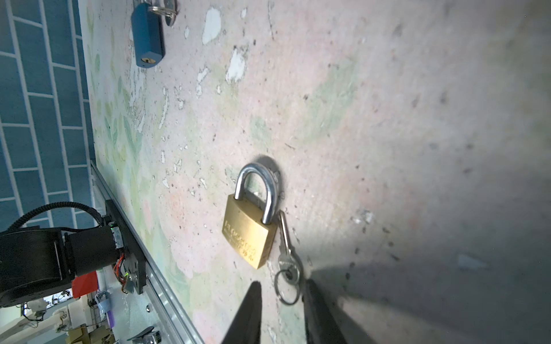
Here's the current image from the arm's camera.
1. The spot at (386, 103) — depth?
roughly 6.6 centimetres
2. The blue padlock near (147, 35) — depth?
roughly 15.7 centimetres
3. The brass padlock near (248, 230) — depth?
roughly 10.7 centimetres
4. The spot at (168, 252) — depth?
roughly 22.1 centimetres
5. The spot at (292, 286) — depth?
roughly 10.5 centimetres
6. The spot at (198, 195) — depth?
roughly 15.8 centimetres
